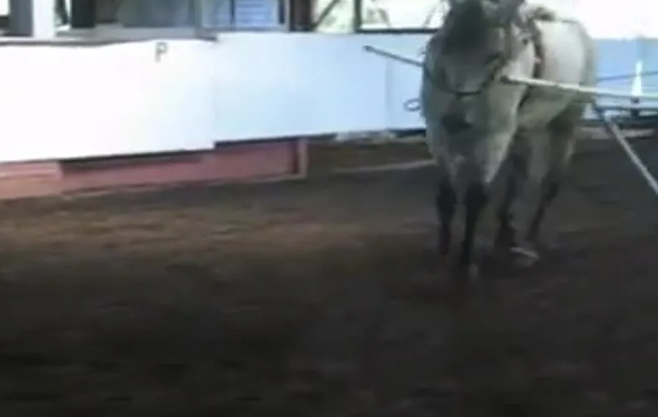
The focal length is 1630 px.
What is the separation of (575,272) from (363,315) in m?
1.61

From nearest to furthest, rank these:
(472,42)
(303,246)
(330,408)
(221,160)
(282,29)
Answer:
(330,408), (472,42), (303,246), (221,160), (282,29)

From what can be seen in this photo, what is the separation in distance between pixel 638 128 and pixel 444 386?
577 inches

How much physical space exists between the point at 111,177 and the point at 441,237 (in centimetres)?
458

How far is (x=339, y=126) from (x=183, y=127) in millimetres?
1895

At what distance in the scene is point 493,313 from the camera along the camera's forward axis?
6365 mm

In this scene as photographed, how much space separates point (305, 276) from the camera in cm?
740

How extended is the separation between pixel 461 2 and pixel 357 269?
1341 mm

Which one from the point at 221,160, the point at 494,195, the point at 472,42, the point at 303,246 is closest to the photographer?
the point at 472,42

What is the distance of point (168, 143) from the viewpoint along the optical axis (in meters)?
12.2

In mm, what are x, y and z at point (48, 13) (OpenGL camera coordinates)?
(-2049, 1427, -11854)

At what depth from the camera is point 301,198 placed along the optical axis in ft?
37.4

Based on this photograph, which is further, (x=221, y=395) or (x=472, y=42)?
(x=472, y=42)

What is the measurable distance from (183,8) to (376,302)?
17.9 meters

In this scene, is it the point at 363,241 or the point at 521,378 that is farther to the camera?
the point at 363,241

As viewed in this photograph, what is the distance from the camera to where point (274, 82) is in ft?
42.5

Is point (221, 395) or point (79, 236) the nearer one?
point (221, 395)

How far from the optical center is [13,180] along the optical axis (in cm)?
1129

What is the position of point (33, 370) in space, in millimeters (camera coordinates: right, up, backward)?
(-947, -519, -5213)

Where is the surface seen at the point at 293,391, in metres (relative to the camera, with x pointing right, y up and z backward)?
(-0.11, -0.55, -4.88)

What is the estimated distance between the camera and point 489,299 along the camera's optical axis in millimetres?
6720

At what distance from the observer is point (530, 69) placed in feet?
25.1

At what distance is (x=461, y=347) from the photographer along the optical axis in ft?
18.5
